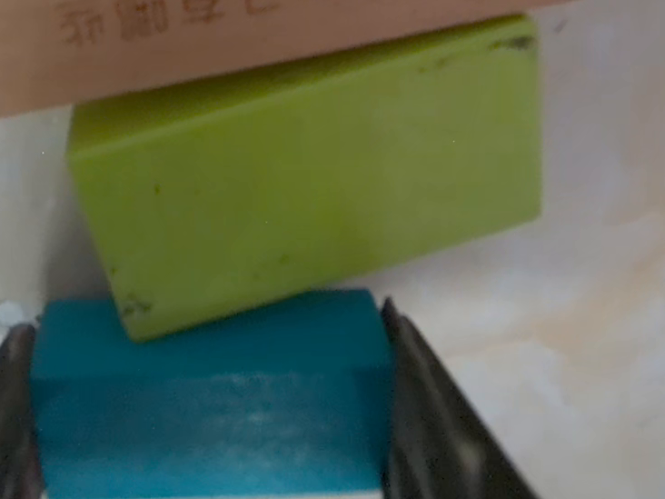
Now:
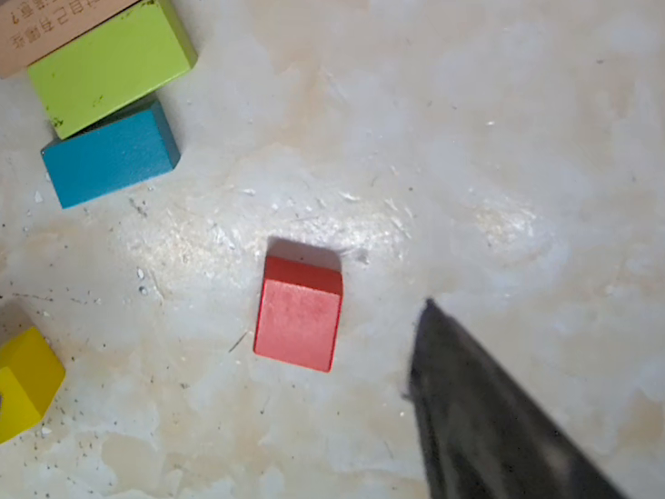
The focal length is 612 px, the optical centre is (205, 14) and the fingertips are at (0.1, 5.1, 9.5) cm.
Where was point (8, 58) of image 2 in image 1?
[28, 62]
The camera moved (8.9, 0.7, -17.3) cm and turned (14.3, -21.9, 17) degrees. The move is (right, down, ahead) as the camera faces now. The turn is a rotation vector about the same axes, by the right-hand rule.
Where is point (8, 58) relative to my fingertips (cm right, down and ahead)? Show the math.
Match in image 1: (28, 62)
Lens distortion: small
Corrected for the turn = (28, 62) rotated by (-14.3, 21.9, -17) degrees = (307, 235)
Disparity in x = 307 − 8 = 299 px
Pixels from centre = 307 − 205 = 102 px
Depth = (focal length × move right − pixels from centre × move ahead) / disparity = (612 × 8.9 − 102 × (-17.3)) / 299 = (5446.8 − (-1764.6)) / 299 = 7211.4 / 299 = 24.1 cm
Right of the camera = (x − centre x) × depth / focal length = (8 − 205) × 24.1 / 612 = -7.8 cm
Down from the camera = (y − centre y) × depth / focal length = (58 − 14) × 24.1 / 612 = 1.7 cm
From the fingertips = (right, down, depth) − fingertips = (-7.8, 1.7, 24.1) − (0.1, 5.1, 9.5) = (-7.9, -3.4, 14.6) cm
Is that point where the fingertips would close? no
